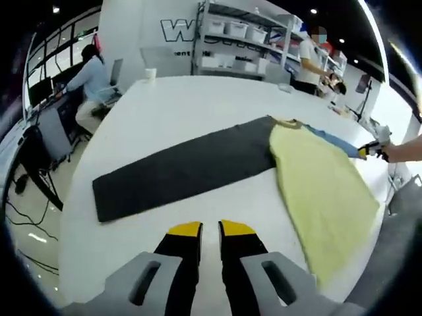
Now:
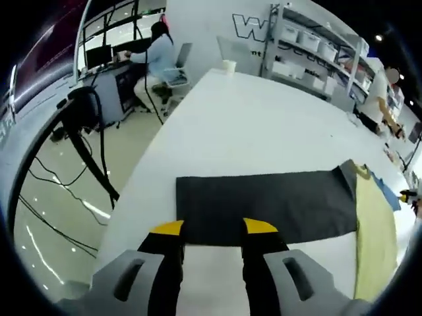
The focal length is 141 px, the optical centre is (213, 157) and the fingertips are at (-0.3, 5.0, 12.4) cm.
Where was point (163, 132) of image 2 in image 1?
[92, 146]
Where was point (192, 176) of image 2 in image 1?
[101, 176]
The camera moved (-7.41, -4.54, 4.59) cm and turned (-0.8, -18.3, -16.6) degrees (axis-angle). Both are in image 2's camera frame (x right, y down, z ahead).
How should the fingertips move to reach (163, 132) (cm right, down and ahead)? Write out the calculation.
Same point in image 1: (92, 146)
Lens distortion: too large to triangulate
Estimated depth ≈ 25.7 cm
Right of the camera ≈ -9.8 cm
Down from the camera ≈ -4.9 cm
From the fingertips = (right, down, depth) - fingertips = (-9.8, -4.9, 25.7) - (-0.3, 5.0, 12.4) = (-9.5, -9.9, 13.3) cm
Between the fingers? no
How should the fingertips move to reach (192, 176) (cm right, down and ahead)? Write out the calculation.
Same point in image 1: (101, 176)
Lens distortion: too large to triangulate
Estimated depth ≈ 18.9 cm
Right of the camera = (x - centre x) × depth / focal length = (192 - 213) × 18.9 / 141 = -2.8 cm
Down from the camera = (y - centre y) × depth / focal length = (176 - 157) × 18.9 / 141 = 2.5 cm
From the fingertips = (right, down, depth) - fingertips = (-2.8, 2.5, 18.9) - (-0.3, 5.0, 12.4) = (-2.5, -2.5, 6.5) cm
Between the fingers? no
